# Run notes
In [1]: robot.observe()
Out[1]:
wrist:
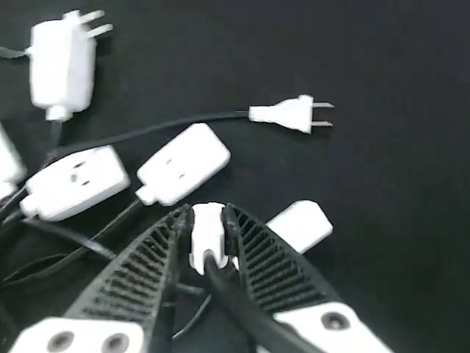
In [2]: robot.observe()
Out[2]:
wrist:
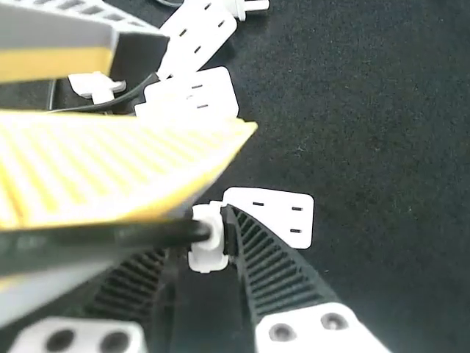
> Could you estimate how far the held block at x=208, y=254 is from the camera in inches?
About 4.8 in from the camera.
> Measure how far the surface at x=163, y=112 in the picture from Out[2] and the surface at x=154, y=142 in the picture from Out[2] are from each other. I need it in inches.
They're about 5.0 in apart.
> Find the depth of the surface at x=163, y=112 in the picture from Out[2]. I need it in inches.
Maybe 7.2 in.
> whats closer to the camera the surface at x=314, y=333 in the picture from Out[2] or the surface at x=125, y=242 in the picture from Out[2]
The surface at x=125, y=242 in the picture from Out[2] is closer to the camera.
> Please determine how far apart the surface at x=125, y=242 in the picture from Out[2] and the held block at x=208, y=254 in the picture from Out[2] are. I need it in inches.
~3.1 in
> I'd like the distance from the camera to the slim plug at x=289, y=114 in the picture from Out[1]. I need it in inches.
I'd estimate 8.8 in.
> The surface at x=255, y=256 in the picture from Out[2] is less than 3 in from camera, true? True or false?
false
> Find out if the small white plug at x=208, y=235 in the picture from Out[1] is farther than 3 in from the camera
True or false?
true
